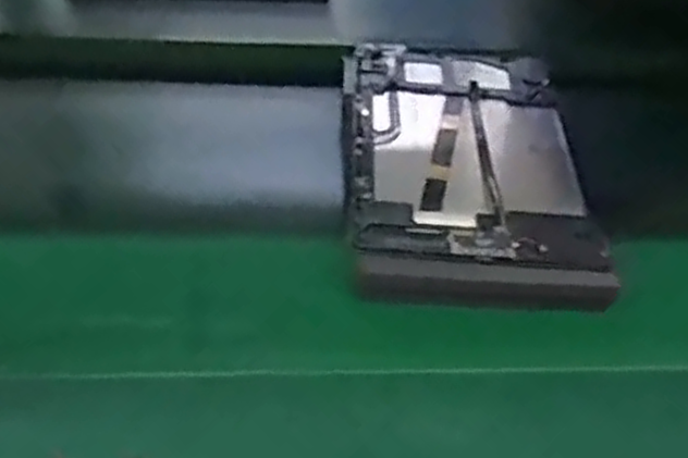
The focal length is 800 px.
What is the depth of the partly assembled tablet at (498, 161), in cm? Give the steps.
Edges: (347, 232), (603, 234)
Actual span ≈ 18.3 cm
Span in the image = √((603 − 347)² + (234 − 232)²) = 256 px
Depth = focal length × actual span / span in the image = 800 × 18.3 / 256 = 57.2 cm
